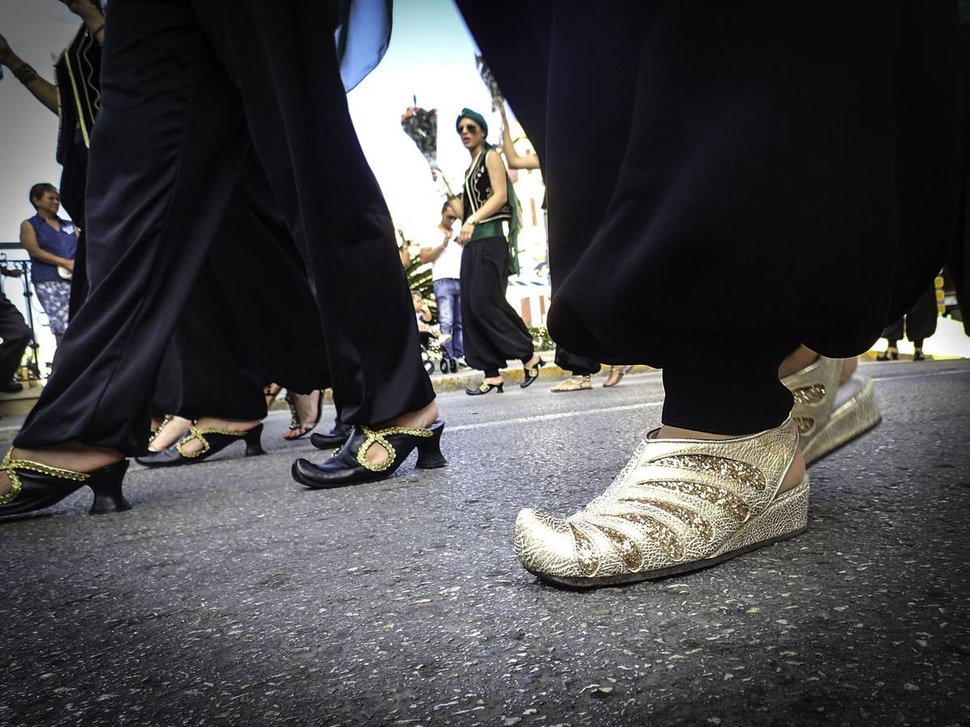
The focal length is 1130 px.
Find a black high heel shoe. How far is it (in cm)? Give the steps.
Pixel: (359, 464)
Edge pixels: (293, 478), (440, 439)
Size in the image = √((440 - 293)² + (478 - 439)²) = 152 px
Physical size ≈ 21.7 cm
Depth = focal length × physical size / size in the image = 1130 × 21.7 / 152 = 161.3 cm
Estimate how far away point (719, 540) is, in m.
1.098
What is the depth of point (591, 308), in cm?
107.8
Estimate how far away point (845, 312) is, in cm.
105.7
